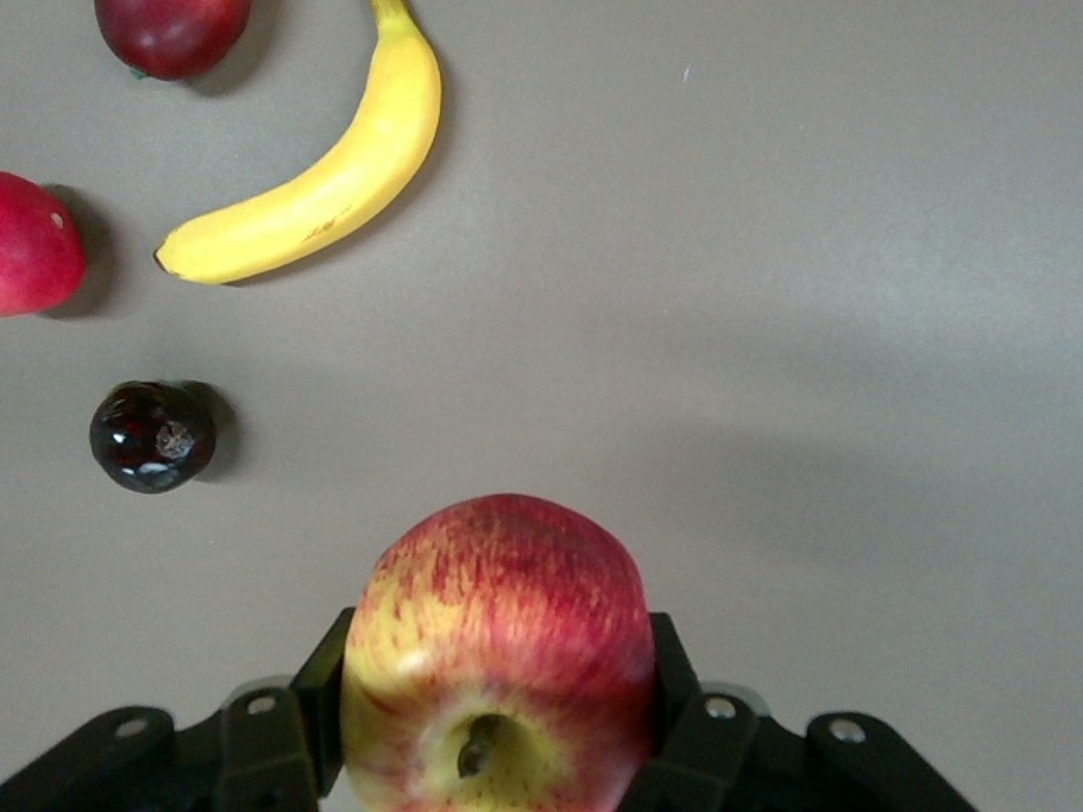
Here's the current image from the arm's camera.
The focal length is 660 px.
Query: With equal real widths, which would appear narrower in the image: the dark plum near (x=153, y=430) or the apple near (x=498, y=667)?
Result: the dark plum
Query: If the column index for the apple were accidentally copied from the banana, would it be too large or too small, with columns numbered left to right?
Result: too small
Query: Suppose a caption reads 'the dark plum appears on the right side of the apple'. Is the caption correct?
Result: no
Query: Which is safer from a crop that removes the top part of the photo, the dark plum or the apple?
Result: the apple
Query: If the robot kept only the left half of the image, would the banana still be visible?
Result: yes
Query: To put the dark plum at the image centre by sliding the object itself, should it move left or right?
Result: right
